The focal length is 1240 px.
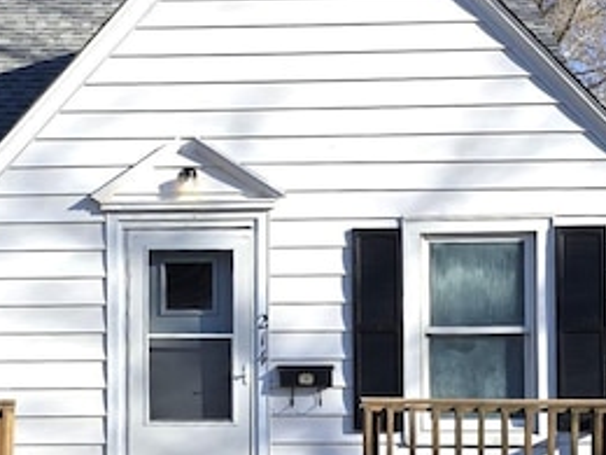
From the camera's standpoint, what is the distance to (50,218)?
815 cm

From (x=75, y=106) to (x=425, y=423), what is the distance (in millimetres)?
3194

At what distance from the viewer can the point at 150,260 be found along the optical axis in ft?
26.9

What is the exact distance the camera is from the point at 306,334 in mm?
8194

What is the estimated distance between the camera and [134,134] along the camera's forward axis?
829cm

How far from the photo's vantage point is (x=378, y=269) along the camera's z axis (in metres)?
8.24

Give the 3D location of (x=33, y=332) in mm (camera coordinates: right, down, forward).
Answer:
(-1780, 691, 8068)

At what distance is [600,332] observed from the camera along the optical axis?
8226mm

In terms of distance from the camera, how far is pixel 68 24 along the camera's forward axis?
11586 mm

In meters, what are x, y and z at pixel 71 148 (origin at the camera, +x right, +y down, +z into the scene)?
(-1.55, -0.53, 8.22)

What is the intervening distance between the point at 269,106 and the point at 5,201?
73.5 inches

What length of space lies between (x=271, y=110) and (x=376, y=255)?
1187 millimetres

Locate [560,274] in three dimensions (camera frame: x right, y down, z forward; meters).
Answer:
(1.65, 0.31, 8.26)

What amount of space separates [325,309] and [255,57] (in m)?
1.75

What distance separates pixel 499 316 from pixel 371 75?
1.80 meters

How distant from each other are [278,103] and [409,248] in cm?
129

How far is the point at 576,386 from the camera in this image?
817cm

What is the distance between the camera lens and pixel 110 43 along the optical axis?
325 inches
